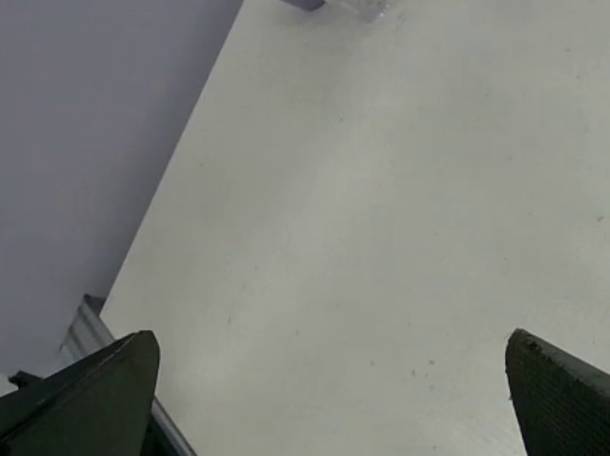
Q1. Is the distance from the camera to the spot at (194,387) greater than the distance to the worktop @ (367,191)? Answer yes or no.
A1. yes

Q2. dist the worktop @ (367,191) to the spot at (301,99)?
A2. around 15.7 centimeters

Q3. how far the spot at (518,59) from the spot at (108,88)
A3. around 50.8 centimeters

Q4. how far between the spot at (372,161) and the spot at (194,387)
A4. around 27.1 centimeters

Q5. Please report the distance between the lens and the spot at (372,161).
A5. around 48.1 centimeters

